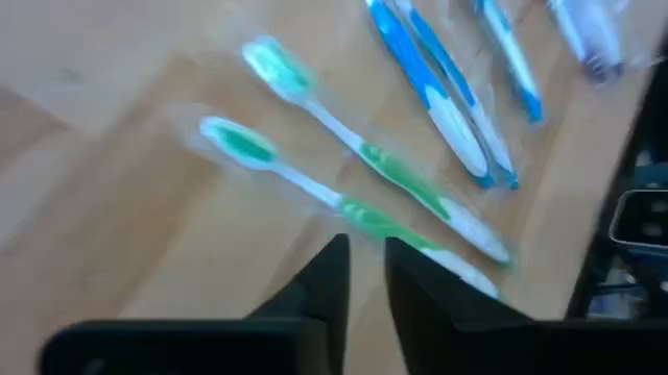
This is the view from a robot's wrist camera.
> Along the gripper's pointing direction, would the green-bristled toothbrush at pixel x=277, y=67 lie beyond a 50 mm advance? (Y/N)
Y
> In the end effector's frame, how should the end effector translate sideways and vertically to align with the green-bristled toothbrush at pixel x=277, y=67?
40 mm left; 56 mm up
